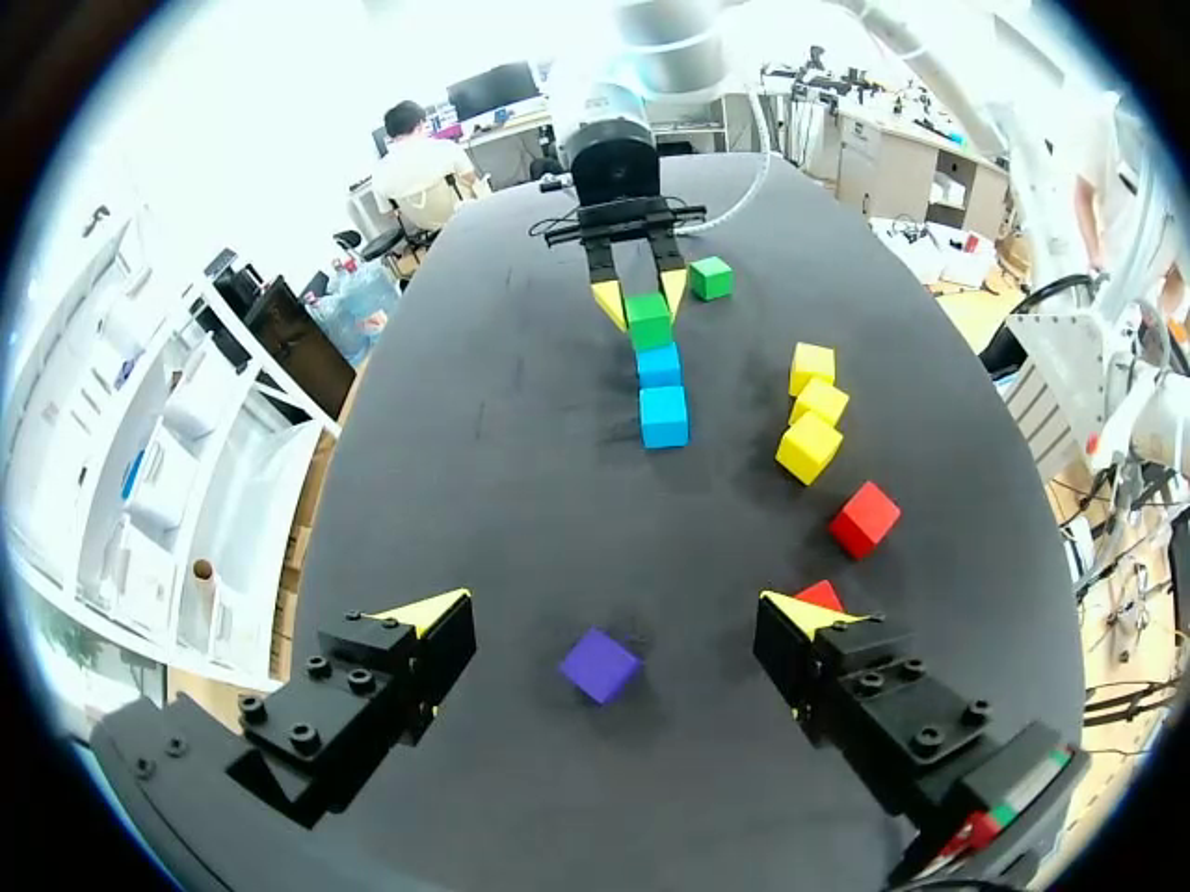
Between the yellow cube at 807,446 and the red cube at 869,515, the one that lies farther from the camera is the yellow cube.
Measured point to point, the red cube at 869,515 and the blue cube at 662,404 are 150 millimeters apart.
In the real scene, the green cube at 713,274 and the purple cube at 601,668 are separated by 330 millimeters, point to point.
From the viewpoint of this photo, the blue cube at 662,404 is 258 millimeters away.
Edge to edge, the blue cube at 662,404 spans 30 millimeters.
